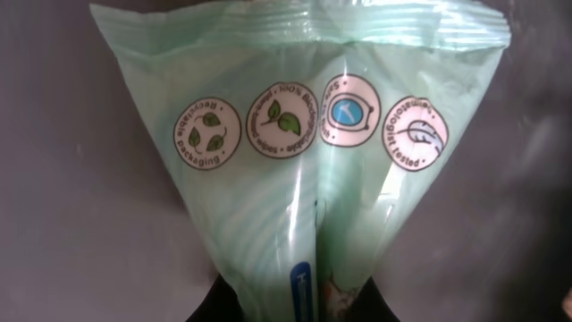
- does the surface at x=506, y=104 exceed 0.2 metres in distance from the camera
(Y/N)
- N
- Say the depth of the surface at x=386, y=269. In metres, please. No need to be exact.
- Roughly 0.11 metres from the viewpoint.
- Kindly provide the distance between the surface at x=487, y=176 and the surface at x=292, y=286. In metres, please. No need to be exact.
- Straight line: 0.07 metres.
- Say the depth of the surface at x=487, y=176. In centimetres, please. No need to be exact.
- Looks like 10 centimetres.
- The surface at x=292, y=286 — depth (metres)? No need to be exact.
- The camera is 0.07 metres from the surface at x=292, y=286.
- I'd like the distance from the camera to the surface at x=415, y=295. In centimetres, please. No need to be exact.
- The camera is 11 centimetres from the surface at x=415, y=295.
